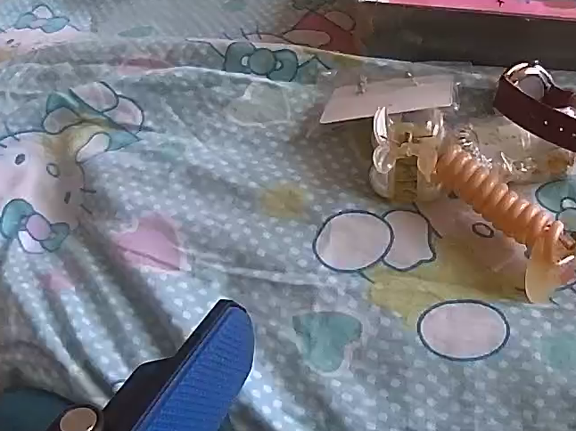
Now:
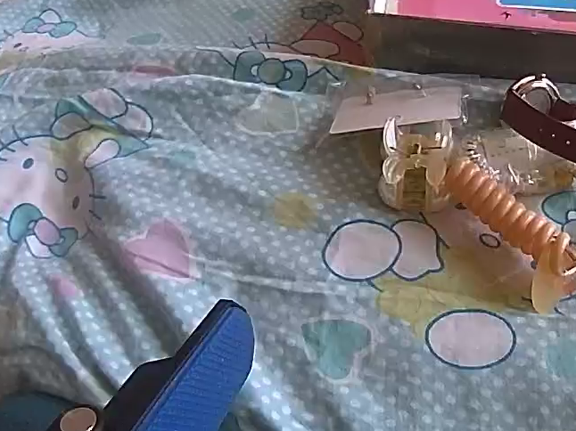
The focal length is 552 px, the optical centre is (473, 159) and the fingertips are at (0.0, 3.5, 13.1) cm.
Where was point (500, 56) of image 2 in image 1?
[493, 43]
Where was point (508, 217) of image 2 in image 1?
[501, 206]
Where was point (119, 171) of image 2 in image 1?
[110, 164]
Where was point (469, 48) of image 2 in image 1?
[462, 36]
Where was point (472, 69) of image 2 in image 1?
[464, 56]
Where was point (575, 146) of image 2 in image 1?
[568, 133]
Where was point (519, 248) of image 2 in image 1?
[512, 238]
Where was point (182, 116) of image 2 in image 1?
[173, 108]
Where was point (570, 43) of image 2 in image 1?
[564, 29]
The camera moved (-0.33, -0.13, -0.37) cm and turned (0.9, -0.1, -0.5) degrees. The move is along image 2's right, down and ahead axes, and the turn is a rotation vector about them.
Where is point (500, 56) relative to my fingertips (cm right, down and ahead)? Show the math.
In image 1: (493, 43)
Lens distortion: small
With the camera's turn undone = (493, 43) rotated by (-0.9, 0.1, 0.5) degrees = (495, 52)
Disparity in x = 495 − 500 = -5 px, too small to triangulate
Depth ≈ 30.1 cm
Right of the camera = (x − centre x) × depth / focal length = (500 − 473) × 30.1 / 552 = 1.5 cm
Down from the camera = (y − centre y) × depth / focal length = (56 − 159) × 30.1 / 552 = -5.6 cm
From the fingertips = (right, down, depth) − fingertips = (1.5, -5.6, 30.1) − (0.0, 3.5, 13.1) = (1.5, -9.1, 17.0) cm
Would the fingertips close on that exact spot? no
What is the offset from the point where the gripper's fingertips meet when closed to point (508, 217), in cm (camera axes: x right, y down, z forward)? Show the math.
In image 1: (501, 206)
Lens distortion: small
With the camera's turn undone = (501, 206) rotated by (-0.9, 0.1, 0.5) degrees = (502, 215)
Disparity in x = 502 − 508 = -6 px, too small to triangulate
Depth ≈ 23.2 cm
Right of the camera = (x − centre x) × depth / focal length = (508 − 473) × 23.2 / 552 = 1.5 cm
Down from the camera = (y − centre y) × depth / focal length = (217 − 159) × 23.2 / 552 = 2.4 cm
From the fingertips = (right, down, depth) − fingertips = (1.5, 2.4, 23.2) − (0.0, 3.5, 13.1) = (1.5, -1.1, 10.1) cm
Would the fingertips close on that exact spot? no
